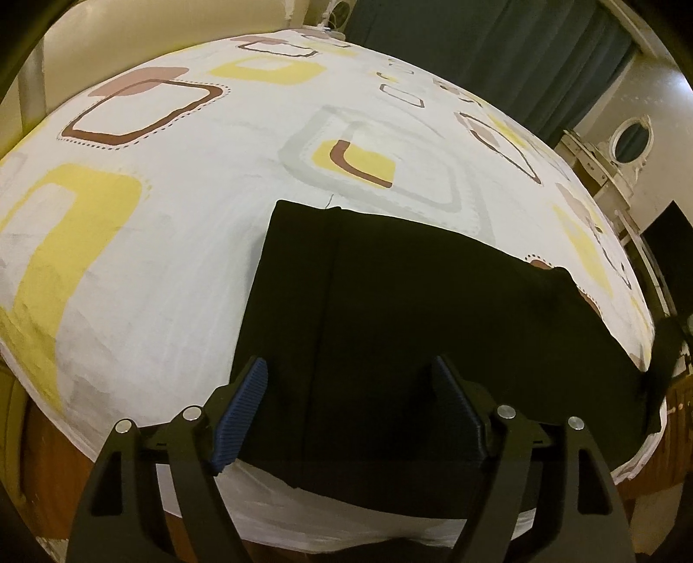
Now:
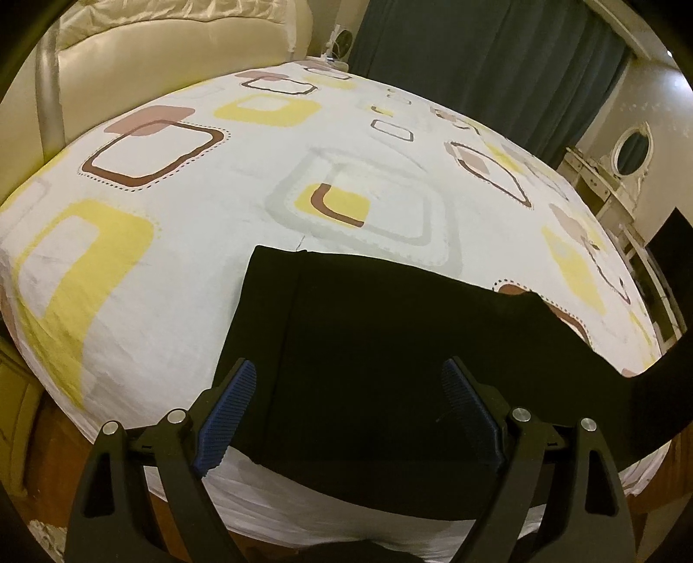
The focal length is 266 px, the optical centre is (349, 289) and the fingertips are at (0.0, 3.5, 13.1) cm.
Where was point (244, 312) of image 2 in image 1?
[264, 284]
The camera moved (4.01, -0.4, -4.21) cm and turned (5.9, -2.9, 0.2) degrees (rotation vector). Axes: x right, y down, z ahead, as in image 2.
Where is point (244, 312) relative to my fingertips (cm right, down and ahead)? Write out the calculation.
Same point in image 1: (264, 284)
Lens distortion: too large to triangulate
Depth by eye: about 18.7 cm
Right of the camera: about -7.9 cm
Down from the camera: about 1.7 cm
Offset = (right, down, depth) - fingertips = (-7.9, 1.7, 18.7) - (0.0, 3.5, 13.1) = (-7.9, -1.8, 5.6) cm
Between the fingers? no
